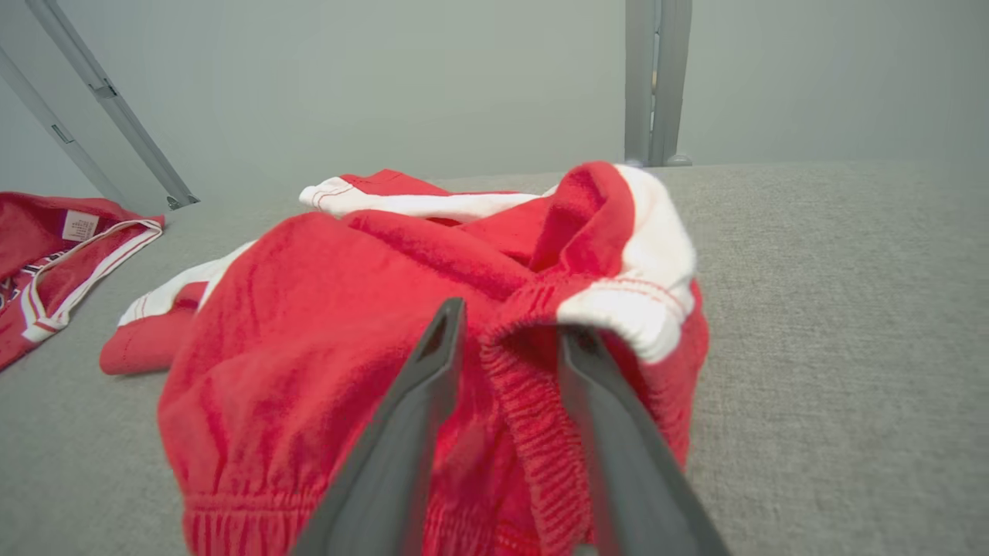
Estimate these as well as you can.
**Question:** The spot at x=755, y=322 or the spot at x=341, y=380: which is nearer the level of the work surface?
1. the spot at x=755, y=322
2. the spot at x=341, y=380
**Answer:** 1. the spot at x=755, y=322

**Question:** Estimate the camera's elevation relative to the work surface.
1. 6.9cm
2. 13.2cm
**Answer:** 2. 13.2cm

